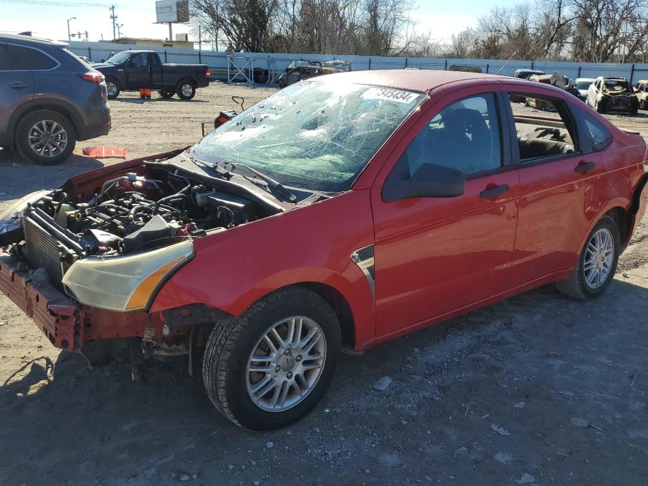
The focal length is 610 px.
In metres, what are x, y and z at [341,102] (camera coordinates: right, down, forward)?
(0.11, -0.92, 4.04)

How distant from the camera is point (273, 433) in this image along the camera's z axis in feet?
10.5

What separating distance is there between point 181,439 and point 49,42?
800 cm

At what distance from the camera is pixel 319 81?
14.8 feet

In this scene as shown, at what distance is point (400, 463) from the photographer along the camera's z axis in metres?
3.04

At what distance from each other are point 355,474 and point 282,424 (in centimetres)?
49

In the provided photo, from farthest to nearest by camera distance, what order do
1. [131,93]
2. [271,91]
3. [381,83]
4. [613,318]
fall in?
1. [271,91]
2. [131,93]
3. [613,318]
4. [381,83]

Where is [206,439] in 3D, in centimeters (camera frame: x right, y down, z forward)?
(-60, 101, 315)

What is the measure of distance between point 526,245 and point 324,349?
178 centimetres

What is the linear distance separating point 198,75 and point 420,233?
21.9m

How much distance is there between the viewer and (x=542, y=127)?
5353mm

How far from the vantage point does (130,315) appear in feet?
9.55

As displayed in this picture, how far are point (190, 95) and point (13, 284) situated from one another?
21.5 m

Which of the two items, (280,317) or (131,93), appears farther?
(131,93)

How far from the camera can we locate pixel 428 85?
12.8 ft

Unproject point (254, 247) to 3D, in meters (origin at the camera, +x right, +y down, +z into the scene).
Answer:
(-0.33, 0.02, 2.94)

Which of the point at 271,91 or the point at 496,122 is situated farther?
the point at 271,91

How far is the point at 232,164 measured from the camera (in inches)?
152

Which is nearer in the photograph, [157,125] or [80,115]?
[80,115]

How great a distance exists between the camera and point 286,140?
392 centimetres

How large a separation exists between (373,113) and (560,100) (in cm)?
181

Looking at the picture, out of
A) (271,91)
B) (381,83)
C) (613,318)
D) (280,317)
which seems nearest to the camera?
(280,317)

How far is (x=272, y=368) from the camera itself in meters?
3.14
